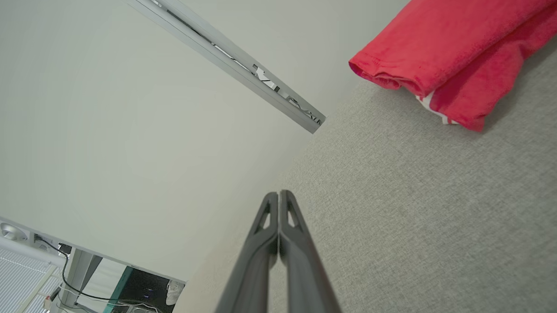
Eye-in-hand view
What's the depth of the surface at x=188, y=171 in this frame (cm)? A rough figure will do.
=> 74
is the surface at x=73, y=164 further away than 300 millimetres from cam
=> Yes
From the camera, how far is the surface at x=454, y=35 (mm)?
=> 162
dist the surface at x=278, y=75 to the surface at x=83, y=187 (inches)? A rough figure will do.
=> 28
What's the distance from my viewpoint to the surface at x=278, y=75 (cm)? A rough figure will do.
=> 62
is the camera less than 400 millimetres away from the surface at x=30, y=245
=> No
